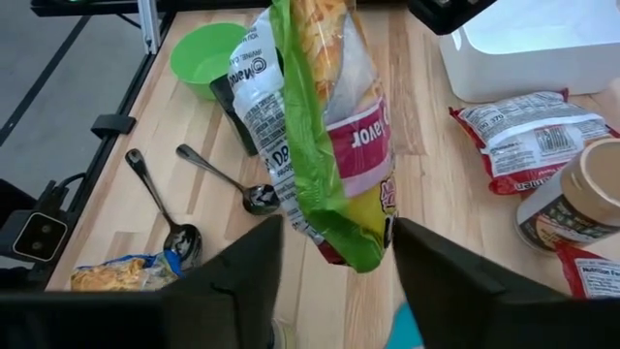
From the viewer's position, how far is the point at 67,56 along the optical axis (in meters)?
1.956

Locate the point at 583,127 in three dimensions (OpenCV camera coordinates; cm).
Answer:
(27.2, -4.9, 31.1)

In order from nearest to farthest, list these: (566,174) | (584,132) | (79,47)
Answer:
(566,174) → (584,132) → (79,47)

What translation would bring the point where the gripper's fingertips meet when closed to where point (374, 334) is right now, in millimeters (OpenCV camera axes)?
(46, 123, 172)

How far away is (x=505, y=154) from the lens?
31.2 cm

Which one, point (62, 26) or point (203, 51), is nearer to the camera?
point (203, 51)

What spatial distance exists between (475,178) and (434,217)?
0.067 metres

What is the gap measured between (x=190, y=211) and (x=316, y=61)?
1.037 feet

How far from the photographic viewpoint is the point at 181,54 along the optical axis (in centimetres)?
44.3

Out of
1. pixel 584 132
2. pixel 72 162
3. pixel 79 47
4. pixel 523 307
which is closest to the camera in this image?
pixel 523 307

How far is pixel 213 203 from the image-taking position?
36.4 cm

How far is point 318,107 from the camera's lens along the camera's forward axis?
8.7cm

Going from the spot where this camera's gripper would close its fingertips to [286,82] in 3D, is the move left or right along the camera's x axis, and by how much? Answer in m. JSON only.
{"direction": "left", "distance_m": 0.018}

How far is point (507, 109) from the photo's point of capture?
1.085 feet

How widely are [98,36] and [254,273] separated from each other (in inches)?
100.73

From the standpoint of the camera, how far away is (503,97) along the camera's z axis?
371 mm

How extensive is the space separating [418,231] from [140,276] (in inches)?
11.03

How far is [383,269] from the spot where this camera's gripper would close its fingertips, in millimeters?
219

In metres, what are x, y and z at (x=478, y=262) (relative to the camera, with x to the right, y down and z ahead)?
(0.038, 0.019, 0.071)

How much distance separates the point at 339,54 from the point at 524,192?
0.981ft

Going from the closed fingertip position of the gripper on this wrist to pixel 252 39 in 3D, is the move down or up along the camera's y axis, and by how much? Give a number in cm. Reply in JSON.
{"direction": "up", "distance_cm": 6.4}

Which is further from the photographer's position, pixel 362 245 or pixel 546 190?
pixel 546 190

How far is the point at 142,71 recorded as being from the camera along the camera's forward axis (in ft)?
1.609

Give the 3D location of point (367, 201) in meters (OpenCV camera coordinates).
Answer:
(0.016, 0.007, 0.091)

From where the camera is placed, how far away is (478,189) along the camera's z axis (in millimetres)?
336

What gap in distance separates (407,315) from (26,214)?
1.276ft

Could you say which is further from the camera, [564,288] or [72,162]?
[72,162]
